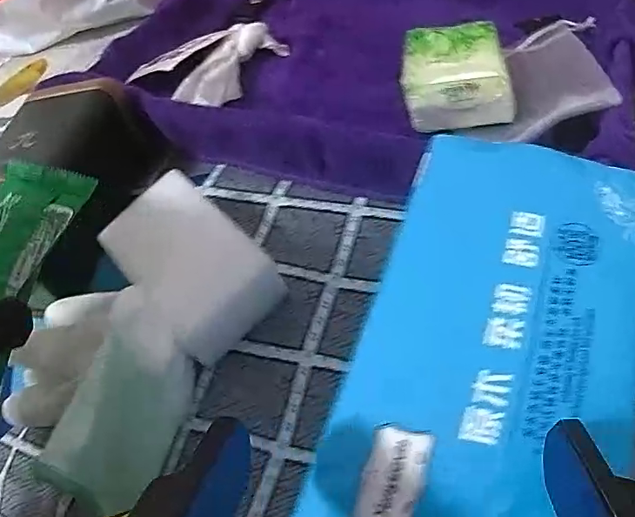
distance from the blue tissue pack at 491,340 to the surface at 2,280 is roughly 176 mm
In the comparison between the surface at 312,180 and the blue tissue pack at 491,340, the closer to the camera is the blue tissue pack at 491,340.
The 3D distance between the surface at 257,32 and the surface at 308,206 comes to 153 mm.
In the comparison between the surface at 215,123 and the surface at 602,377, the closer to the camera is the surface at 602,377.
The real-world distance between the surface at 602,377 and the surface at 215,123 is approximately 217 mm.
